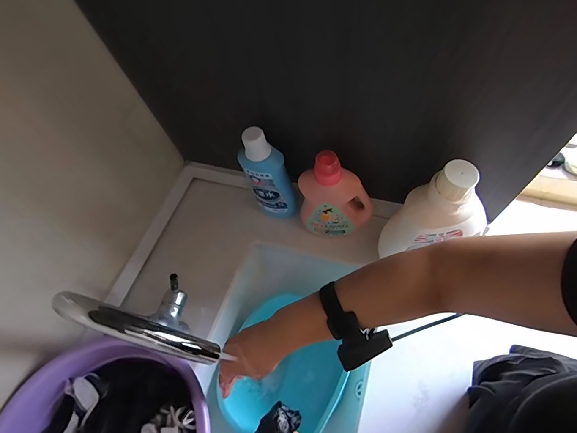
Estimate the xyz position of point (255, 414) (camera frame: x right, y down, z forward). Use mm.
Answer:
(-62, 388, 648)

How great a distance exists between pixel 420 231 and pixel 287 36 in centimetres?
33.4

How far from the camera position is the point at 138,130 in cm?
66.8

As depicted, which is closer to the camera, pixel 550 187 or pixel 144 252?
pixel 144 252

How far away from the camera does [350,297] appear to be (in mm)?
374

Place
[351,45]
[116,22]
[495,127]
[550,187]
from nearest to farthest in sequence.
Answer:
[351,45] < [495,127] < [116,22] < [550,187]

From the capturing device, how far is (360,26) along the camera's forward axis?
36.8 cm

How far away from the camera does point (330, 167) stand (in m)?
0.526

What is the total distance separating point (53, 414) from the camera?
22.75 inches

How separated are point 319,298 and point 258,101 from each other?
0.344 m

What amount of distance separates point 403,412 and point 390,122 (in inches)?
19.00

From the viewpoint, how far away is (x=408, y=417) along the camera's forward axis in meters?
0.529

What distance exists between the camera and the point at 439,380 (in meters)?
0.551

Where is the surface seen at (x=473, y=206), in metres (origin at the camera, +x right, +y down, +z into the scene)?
(0.301, -0.017, 0.501)

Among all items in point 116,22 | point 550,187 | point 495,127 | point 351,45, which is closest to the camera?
point 351,45

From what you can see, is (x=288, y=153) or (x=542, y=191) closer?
(x=288, y=153)

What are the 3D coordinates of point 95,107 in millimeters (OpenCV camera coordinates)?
(-320, -182, 580)

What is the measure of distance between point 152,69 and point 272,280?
0.476 m

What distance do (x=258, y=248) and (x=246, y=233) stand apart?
0.137ft

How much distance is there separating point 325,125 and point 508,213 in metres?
1.551

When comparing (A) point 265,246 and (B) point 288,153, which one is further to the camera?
(A) point 265,246

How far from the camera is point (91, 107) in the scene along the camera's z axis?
0.574m

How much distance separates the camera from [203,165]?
789 millimetres
